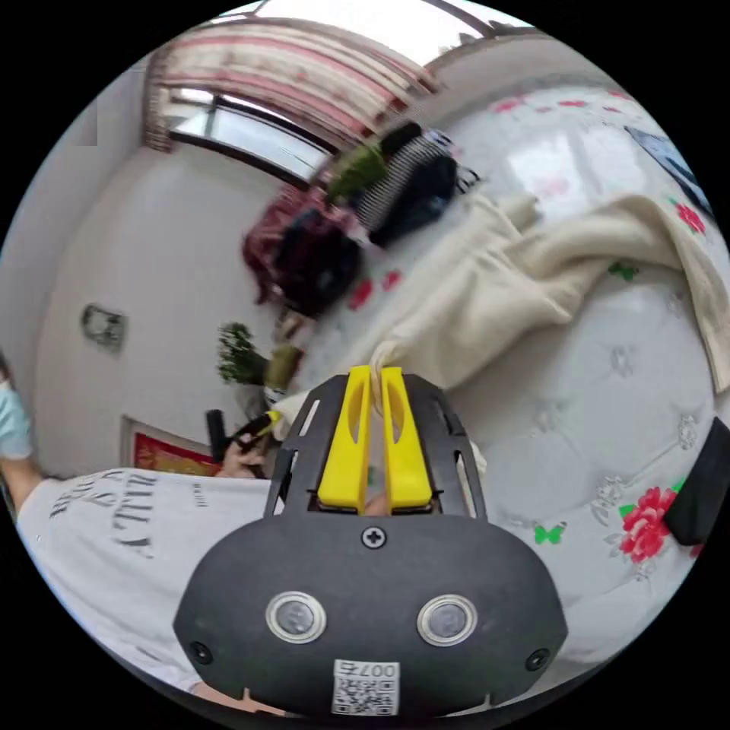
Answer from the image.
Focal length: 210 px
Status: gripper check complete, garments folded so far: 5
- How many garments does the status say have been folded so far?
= The status says 5 garments have been folded so far.
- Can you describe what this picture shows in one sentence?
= A gripper with yellow jaws holds a cream garment over a white flowered surface, with a pile of clothes, a curtained window and a person in a white shirt also in view.
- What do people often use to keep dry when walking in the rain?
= An umbrella or raincoat
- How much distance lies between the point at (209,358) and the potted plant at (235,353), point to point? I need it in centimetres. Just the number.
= 54.5
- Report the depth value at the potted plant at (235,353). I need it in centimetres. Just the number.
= 146.1
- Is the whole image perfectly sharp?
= No, parts of the background look blurry.
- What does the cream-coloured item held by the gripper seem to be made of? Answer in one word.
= Fabric
